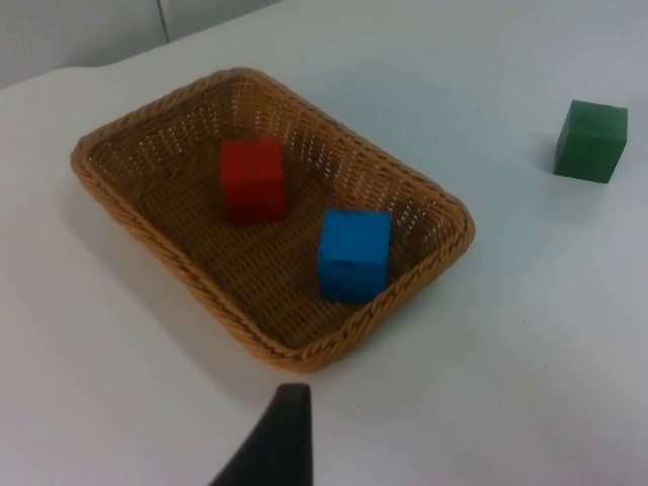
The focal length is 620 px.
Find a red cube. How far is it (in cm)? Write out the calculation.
Position in the image: (250, 162)
Opposite edges: (247, 141), (257, 222)
Span in pixels = sqrt((257 - 247)^2 + (222 - 141)^2) = 82 px
Actual span ≈ 6.7 cm
Depth = focal length * actual span / span in pixels = 620 * 6.7 / 82 = 50.7 cm
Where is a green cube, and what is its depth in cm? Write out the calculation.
Position in the image: (592, 139)
Opposite edges: (585, 180), (598, 105)
Span in pixels = sqrt((598 - 585)^2 + (180 - 105)^2) = 76 px
Actual span ≈ 6.7 cm
Depth = focal length * actual span / span in pixels = 620 * 6.7 / 76 = 54.7 cm
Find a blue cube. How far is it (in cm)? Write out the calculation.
Position in the image: (354, 243)
Opposite edges: (351, 301), (356, 212)
Span in pixels = sqrt((356 - 351)^2 + (301 - 212)^2) = 89 px
Actual span ≈ 6.6 cm
Depth = focal length * actual span / span in pixels = 620 * 6.6 / 89 = 46.0 cm
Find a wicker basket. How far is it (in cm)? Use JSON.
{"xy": [147, 166], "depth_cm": 54.9}
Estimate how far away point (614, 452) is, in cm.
40.5
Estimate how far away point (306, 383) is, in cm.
43.9
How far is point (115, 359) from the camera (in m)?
0.452
